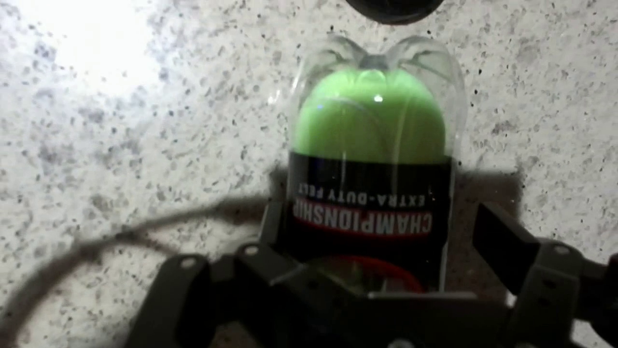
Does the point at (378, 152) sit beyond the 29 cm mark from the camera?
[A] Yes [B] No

B

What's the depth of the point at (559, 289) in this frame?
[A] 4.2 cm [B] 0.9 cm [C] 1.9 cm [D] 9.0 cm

D

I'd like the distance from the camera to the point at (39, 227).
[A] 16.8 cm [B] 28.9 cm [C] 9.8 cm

A

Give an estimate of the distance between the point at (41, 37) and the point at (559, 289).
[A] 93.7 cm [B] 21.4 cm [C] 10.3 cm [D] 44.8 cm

B

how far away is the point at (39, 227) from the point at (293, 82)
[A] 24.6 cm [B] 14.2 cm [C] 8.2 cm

B

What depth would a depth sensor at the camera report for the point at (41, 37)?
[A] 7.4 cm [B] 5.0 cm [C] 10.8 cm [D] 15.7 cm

D

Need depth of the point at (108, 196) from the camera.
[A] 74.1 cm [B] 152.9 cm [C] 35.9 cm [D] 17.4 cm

D

